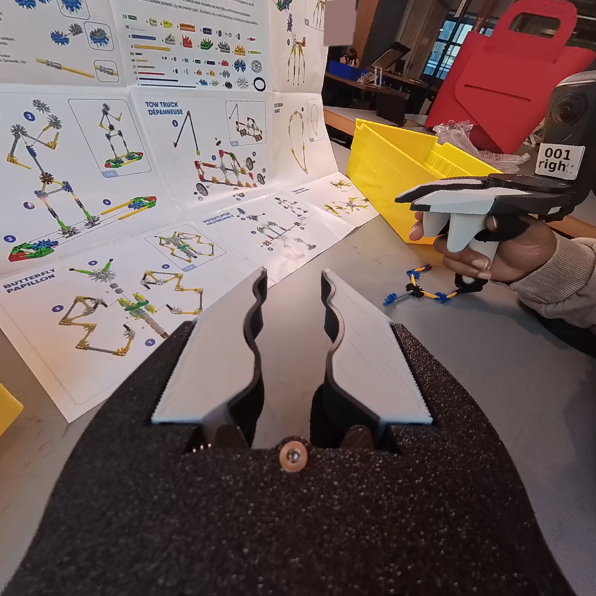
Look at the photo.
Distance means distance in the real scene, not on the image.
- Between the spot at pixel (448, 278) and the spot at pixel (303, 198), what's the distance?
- 26.0cm
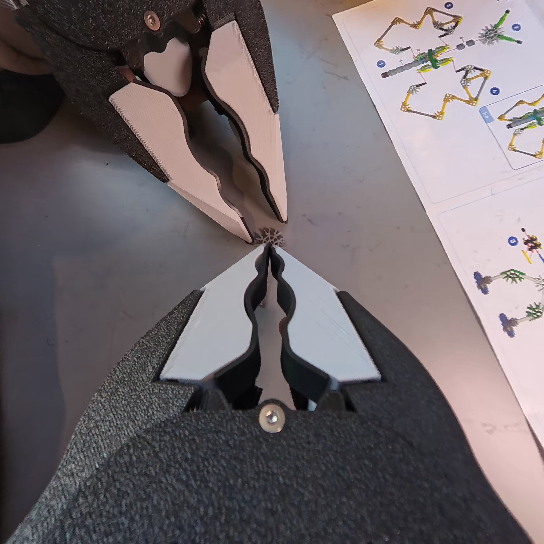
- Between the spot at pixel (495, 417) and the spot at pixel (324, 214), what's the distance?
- 17.2cm
